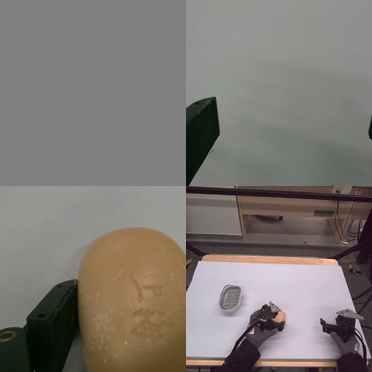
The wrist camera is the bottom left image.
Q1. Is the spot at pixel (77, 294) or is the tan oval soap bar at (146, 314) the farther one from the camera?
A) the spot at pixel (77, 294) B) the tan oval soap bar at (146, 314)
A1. A

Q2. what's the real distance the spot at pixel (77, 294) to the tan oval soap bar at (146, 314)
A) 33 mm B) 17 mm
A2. A

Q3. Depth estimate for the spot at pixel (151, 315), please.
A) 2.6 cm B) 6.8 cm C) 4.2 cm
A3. B

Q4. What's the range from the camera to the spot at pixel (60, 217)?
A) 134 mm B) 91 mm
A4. A

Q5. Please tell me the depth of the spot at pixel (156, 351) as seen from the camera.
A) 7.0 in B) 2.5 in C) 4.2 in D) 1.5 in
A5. B

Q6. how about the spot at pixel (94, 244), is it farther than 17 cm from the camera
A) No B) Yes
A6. A

